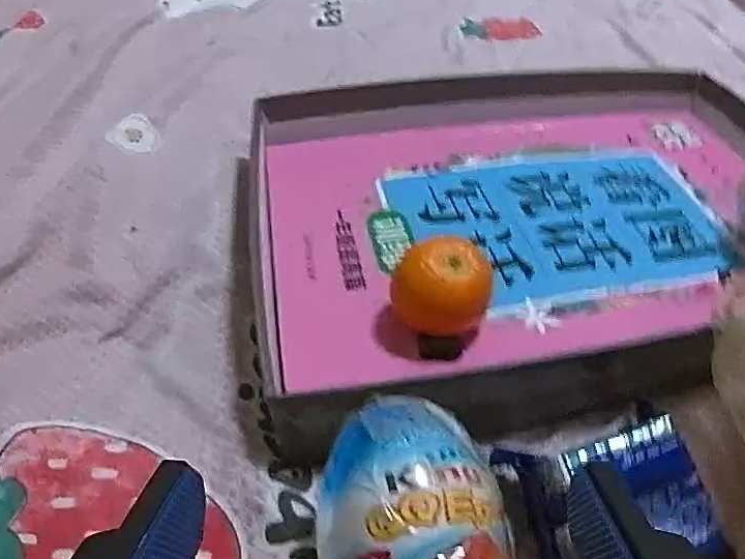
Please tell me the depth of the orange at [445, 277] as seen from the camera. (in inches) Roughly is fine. 9 in
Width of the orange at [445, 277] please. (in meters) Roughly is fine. 0.04 m
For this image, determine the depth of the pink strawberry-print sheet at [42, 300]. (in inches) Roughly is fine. 11 in
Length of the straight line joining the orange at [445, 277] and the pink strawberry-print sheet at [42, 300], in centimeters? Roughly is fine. 19 cm
